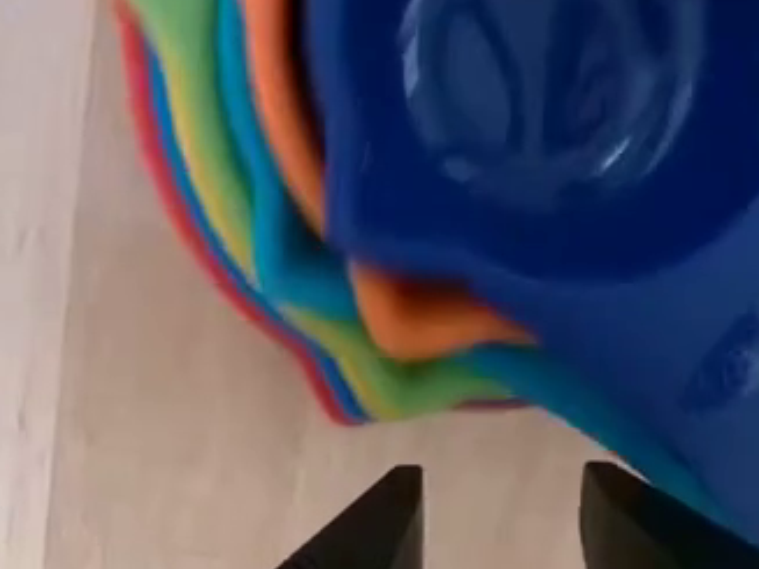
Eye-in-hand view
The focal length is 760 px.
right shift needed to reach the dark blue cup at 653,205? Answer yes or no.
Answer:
Yes
